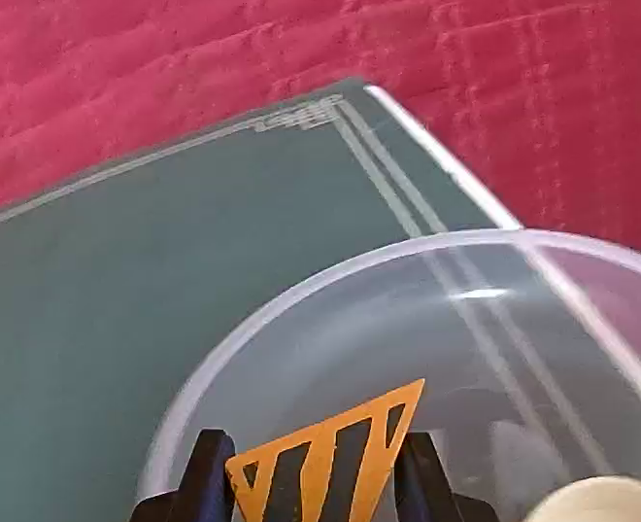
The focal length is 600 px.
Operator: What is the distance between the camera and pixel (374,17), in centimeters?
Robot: The depth is 61.9 cm.
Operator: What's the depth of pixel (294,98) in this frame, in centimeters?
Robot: The depth is 61.1 cm.
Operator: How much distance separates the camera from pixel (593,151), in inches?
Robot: Looks like 29.1 in.
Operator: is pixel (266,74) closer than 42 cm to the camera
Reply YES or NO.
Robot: NO.
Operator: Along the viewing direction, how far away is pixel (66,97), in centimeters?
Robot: About 59.9 cm.
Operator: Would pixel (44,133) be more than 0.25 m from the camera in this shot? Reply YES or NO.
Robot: YES.
